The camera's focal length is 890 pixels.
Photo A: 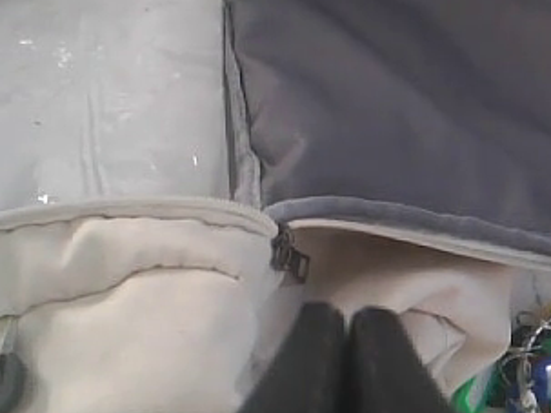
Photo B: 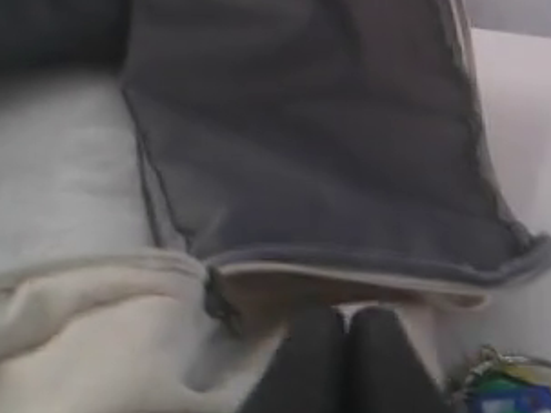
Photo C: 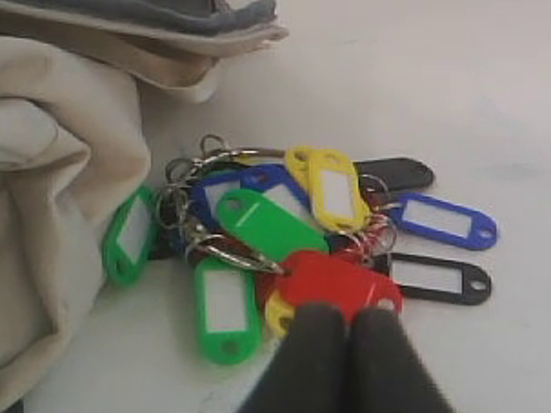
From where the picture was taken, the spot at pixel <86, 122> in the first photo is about 17 inches away.
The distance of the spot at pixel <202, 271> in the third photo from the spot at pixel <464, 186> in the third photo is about 5 inches.
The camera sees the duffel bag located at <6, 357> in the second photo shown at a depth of 13 inches.
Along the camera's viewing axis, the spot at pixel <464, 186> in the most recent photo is 16 inches out.
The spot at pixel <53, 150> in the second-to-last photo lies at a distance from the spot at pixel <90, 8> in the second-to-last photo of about 4 inches.
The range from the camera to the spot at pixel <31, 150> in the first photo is 16 inches.
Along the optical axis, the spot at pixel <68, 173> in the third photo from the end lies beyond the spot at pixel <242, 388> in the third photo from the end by 5 inches.
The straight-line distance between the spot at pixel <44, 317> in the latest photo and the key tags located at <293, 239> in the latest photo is 4 inches.
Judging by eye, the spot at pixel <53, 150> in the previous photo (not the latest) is 20 inches from the camera.
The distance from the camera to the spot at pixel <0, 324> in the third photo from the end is 12 inches.
